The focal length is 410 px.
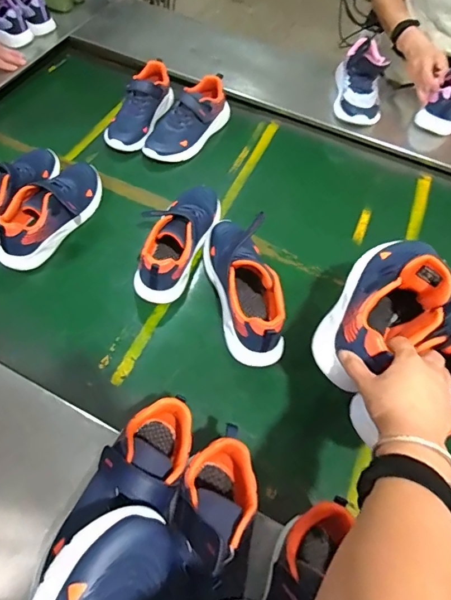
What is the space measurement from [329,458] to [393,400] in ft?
0.770

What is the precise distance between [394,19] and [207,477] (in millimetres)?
1173

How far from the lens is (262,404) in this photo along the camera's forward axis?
0.635 metres

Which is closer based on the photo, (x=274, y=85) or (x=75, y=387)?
(x=75, y=387)

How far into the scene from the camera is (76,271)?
0.706m

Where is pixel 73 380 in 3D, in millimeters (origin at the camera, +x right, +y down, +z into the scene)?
(-224, 115, 600)

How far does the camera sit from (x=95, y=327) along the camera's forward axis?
2.122 ft

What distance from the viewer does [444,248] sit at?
2.849 feet

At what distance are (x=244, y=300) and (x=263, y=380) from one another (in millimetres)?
127

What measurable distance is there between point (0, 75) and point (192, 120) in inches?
18.52

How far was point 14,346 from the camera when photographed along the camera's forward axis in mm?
619

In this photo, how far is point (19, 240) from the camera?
2.015ft

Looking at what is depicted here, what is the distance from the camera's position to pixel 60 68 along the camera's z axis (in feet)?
3.125

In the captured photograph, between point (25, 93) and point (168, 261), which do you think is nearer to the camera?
point (168, 261)

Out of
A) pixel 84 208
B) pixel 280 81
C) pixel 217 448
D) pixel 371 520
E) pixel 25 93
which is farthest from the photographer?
pixel 280 81

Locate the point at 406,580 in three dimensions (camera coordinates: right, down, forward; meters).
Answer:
(0.101, 0.159, 0.282)

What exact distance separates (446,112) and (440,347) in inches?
26.68

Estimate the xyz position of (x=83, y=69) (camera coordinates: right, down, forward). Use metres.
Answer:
(-0.368, -0.598, 0.960)

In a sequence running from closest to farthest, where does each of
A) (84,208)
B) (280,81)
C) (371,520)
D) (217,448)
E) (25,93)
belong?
(371,520)
(217,448)
(84,208)
(25,93)
(280,81)

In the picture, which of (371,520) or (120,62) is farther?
(120,62)

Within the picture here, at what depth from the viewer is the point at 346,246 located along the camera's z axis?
2.851 feet

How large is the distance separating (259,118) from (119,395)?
2.292ft

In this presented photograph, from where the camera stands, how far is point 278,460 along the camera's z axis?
2.022 ft
